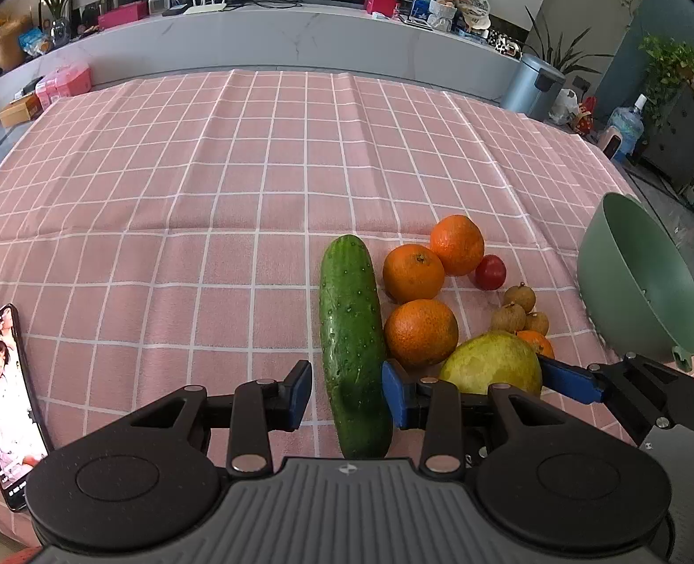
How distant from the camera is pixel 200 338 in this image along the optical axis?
200mm

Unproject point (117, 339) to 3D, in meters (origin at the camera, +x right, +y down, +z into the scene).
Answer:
(-0.158, 0.039, 0.185)

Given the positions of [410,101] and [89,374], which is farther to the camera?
[410,101]

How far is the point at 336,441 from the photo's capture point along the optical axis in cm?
18.0

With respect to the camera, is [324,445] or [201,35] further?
[201,35]

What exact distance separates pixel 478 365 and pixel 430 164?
253 millimetres

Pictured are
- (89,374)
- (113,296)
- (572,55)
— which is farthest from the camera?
(572,55)

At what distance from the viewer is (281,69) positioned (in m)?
1.331

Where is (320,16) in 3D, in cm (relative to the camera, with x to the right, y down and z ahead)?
(-12.4, -121.2, 114.3)

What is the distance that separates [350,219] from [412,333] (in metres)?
0.126

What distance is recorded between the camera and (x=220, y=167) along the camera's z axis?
0.950 ft

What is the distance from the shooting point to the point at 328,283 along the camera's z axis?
21.0 cm

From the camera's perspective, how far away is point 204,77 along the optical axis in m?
0.401

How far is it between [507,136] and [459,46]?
1.316 meters

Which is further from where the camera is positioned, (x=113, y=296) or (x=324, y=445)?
(x=113, y=296)

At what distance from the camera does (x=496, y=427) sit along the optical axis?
0.258 feet

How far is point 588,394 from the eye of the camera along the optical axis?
138 mm

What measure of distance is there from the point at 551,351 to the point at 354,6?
1.884m

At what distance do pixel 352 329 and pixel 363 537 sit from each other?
14.6 cm

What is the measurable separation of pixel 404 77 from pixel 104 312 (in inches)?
67.76

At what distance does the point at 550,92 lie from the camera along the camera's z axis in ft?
3.793

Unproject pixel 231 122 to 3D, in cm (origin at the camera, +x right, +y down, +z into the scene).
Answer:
(-13.4, -18.5, 33.4)

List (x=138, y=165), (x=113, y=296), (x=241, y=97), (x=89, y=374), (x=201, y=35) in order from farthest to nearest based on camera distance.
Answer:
(x=201, y=35) > (x=241, y=97) > (x=138, y=165) > (x=113, y=296) > (x=89, y=374)
